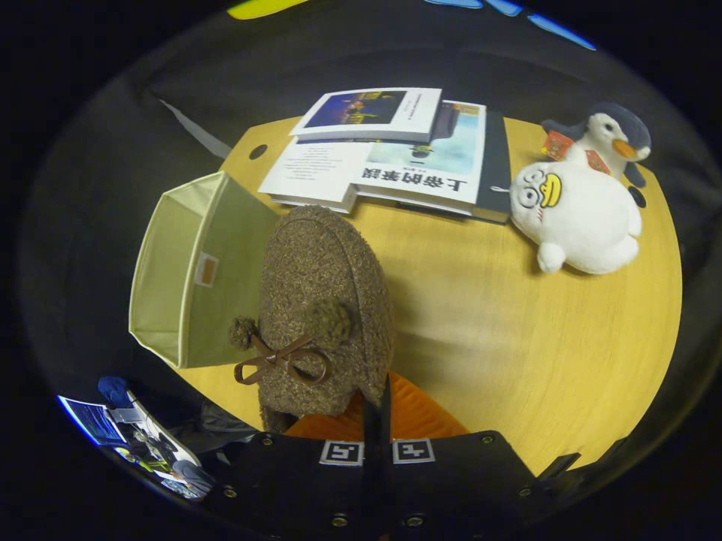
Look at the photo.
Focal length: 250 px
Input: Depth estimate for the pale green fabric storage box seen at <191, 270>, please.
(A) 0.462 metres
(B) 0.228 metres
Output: B
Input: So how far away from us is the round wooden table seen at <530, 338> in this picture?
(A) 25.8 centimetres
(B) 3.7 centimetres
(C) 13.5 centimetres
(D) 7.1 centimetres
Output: A
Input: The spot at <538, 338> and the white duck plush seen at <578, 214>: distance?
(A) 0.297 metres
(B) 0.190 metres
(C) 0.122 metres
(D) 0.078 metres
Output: B
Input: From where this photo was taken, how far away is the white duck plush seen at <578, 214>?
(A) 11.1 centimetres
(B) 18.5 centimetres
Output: B
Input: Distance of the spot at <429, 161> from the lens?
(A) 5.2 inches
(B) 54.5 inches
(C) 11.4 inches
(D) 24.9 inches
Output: C
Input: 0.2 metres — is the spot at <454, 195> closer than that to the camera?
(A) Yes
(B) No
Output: B
